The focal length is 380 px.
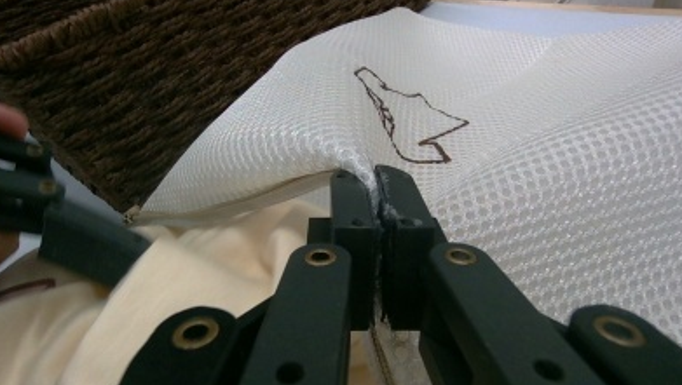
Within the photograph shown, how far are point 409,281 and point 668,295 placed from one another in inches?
3.98

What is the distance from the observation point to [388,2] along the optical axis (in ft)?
1.13

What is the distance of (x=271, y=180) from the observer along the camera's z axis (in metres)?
0.14

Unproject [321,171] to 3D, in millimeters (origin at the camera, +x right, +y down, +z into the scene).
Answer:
(-6, -7, 127)

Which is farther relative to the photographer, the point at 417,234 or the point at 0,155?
the point at 0,155

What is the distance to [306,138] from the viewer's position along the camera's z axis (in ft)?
0.41

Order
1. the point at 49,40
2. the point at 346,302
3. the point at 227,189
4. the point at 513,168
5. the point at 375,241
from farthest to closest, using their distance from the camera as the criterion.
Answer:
1. the point at 49,40
2. the point at 227,189
3. the point at 513,168
4. the point at 375,241
5. the point at 346,302

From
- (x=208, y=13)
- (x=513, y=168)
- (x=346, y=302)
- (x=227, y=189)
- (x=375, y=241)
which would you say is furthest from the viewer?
(x=208, y=13)

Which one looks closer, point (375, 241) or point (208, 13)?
point (375, 241)

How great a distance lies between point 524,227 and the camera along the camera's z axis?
0.388ft

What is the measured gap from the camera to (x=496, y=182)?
4.71 inches

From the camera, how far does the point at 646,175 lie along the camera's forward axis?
0.409ft

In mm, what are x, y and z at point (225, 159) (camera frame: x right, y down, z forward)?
(-44, -13, 146)

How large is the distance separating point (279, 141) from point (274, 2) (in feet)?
0.60

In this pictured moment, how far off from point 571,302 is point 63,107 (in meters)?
0.26

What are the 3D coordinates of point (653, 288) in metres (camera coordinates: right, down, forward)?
(0.103, 0.032, 0.123)

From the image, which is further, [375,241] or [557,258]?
[557,258]

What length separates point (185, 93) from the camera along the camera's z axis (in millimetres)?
251

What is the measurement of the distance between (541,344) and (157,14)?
9.93 inches

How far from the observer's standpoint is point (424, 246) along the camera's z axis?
81 millimetres

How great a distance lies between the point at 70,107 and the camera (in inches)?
8.30

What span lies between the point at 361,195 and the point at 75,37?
0.648ft

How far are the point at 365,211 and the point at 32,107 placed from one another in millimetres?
208
